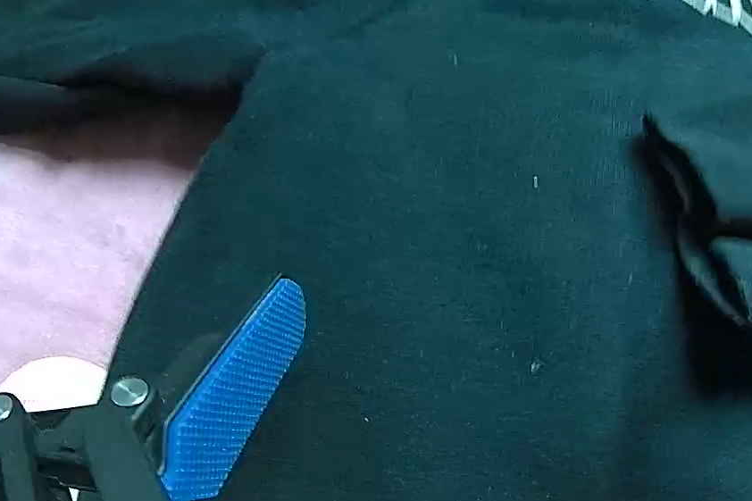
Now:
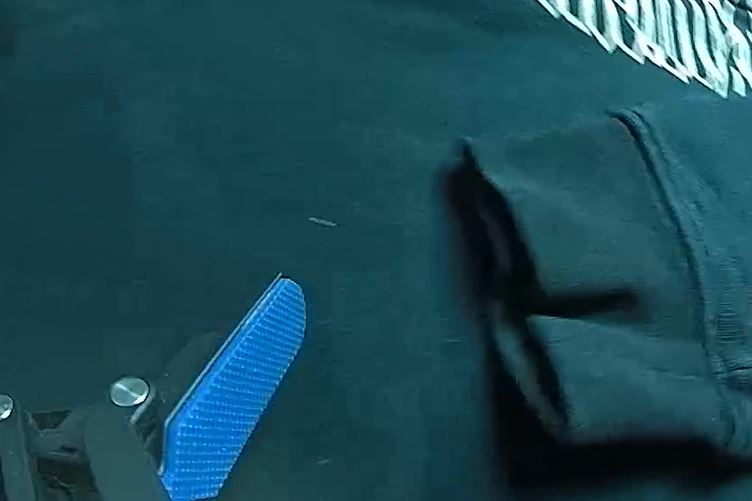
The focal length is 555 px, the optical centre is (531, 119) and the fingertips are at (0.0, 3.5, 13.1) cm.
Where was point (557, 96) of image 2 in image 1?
[719, 73]
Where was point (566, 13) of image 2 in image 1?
[715, 10]
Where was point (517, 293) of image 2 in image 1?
[701, 226]
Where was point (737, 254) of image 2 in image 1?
out of view
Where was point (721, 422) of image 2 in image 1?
out of view
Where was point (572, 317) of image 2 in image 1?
[749, 243]
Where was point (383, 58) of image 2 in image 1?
[567, 59]
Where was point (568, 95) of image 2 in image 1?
[728, 71]
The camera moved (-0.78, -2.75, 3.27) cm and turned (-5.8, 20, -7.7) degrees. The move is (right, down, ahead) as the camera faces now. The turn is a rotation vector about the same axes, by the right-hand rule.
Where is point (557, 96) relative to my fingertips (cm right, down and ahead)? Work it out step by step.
Same point in image 1: (719, 73)
Lens distortion: small
Corrected for the turn = (719, 73) rotated by (5.8, -20, 7.7) degrees = (528, 31)
Disparity in y = 31 - 96 = -65 px
Pixels from centre = 31 - 119 = -88 px
Depth = (focal length * move down - pixels from centre * move ahead) / disparity = (555 * (-2.75) - (-88) * 3.27) / (-65) = (-1526.25 - (-287.76)) / (-65) = -1238.49 / (-65) = 19.1 cm
Right of the camera = (x - centre x) * depth / focal length = (557 - 531) * 19.1 / 555 = 0.9 cm
Down from the camera = (y - centre y) * depth / focal length = (96 - 119) * 19.1 / 555 = -0.8 cm
From the fingertips = (right, down, depth) - fingertips = (0.9, -0.8, 19.1) - (0.0, 3.5, 13.1) = (0.9, -4.3, 6.0) cm
Would closing now pinch that exact spot? no
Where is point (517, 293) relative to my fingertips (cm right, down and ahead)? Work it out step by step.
Same point in image 1: (701, 226)
Lens distortion: small
Corrected for the turn = (701, 226) rotated by (5.8, -20, 7.7) degrees = (490, 173)
Disparity in y = 173 - 293 = -120 px
Pixels from centre = 173 - 119 = 54 px
Depth = (focal length * move down - pixels from centre * move ahead) / disparity = (555 * (-2.75) - 54 * 3.27) / (-120) = (-1526.25 - 176.58) / (-120) = -1702.83 / (-120) = 14.2 cm
Right of the camera: about -0.4 cm
Down from the camera: about 4.6 cm
From the fingertips = (right, down, depth) - fingertips = (-0.4, 4.6, 14.2) - (0.0, 3.5, 13.1) = (-0.4, 1.1, 1.1) cm
Would closing now pinch that exact spot? maybe
